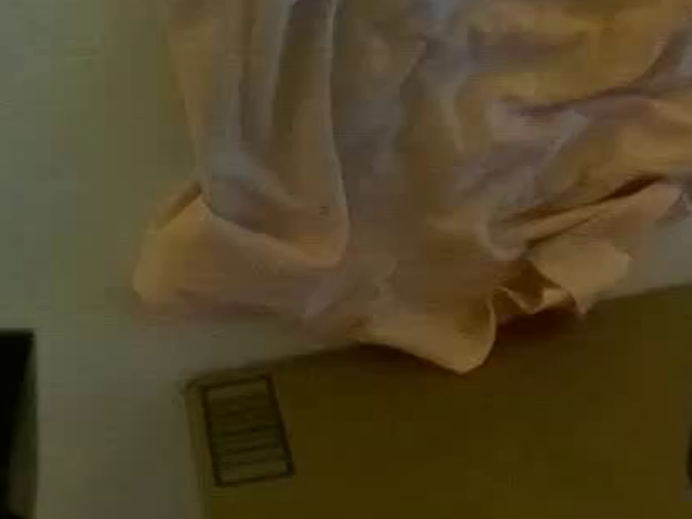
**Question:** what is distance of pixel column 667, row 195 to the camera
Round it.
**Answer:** About 25 in

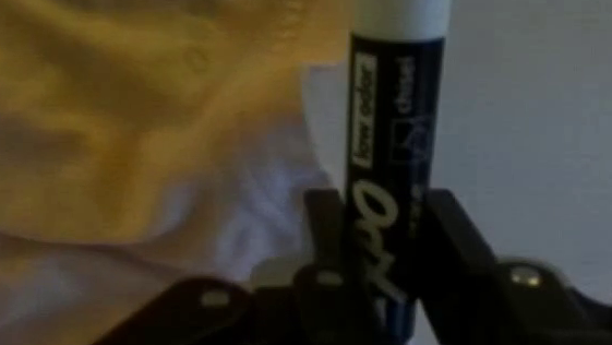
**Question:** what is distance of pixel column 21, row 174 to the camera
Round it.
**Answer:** About 9 in

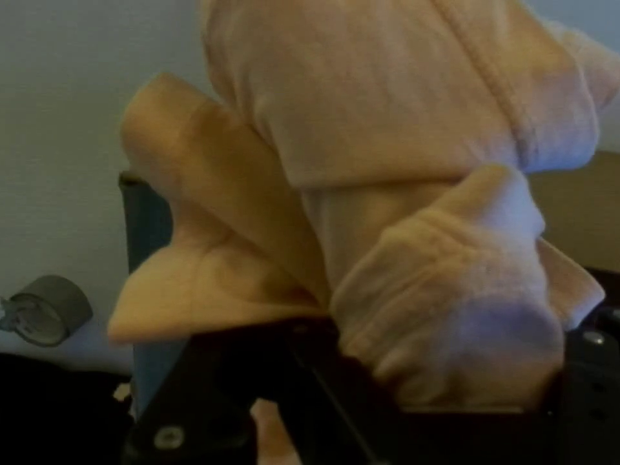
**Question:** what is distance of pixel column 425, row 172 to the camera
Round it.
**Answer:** About 4 in

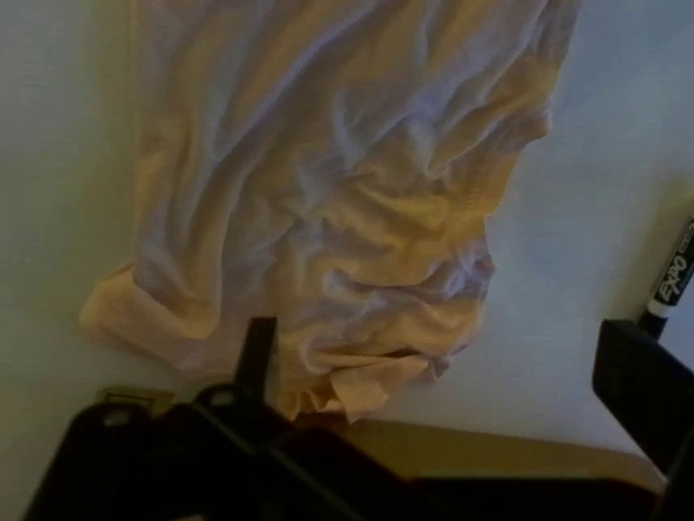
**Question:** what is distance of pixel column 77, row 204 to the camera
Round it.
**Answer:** About 17 in

